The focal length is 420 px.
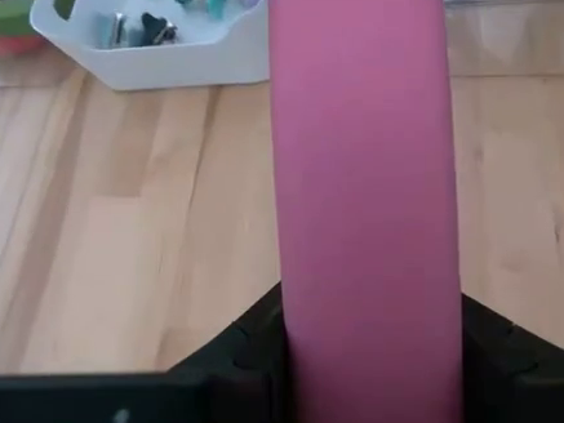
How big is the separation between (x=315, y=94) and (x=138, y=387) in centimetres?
5.4

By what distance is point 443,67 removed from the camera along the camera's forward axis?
0.071 meters

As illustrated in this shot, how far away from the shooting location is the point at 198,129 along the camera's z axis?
1.238 feet

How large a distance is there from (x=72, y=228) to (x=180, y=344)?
14.4 cm

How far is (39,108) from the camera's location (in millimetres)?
432

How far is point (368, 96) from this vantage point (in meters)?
0.071

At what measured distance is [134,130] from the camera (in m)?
0.394

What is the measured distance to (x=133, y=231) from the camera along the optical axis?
354mm

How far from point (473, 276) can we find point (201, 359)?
0.257 metres

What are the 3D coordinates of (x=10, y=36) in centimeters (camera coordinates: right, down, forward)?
(-25.7, -16.7, 42.8)

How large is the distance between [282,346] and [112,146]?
1.201 feet

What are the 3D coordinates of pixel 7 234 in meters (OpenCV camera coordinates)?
(-0.237, 0.020, 0.385)

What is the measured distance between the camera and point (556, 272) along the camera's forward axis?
263mm

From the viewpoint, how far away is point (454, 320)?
2.67 inches

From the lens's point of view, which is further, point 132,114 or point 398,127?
point 132,114

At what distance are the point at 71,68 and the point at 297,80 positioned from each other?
0.441 meters

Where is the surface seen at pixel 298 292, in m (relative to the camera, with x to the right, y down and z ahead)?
(0.003, 0.014, 0.071)

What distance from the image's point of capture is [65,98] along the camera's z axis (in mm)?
429

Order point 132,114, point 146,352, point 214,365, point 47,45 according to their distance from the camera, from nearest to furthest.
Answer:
point 214,365 < point 146,352 < point 132,114 < point 47,45

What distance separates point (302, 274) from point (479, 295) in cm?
24.3

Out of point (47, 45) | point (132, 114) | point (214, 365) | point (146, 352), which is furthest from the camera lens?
point (47, 45)

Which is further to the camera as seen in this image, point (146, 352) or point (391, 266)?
point (146, 352)
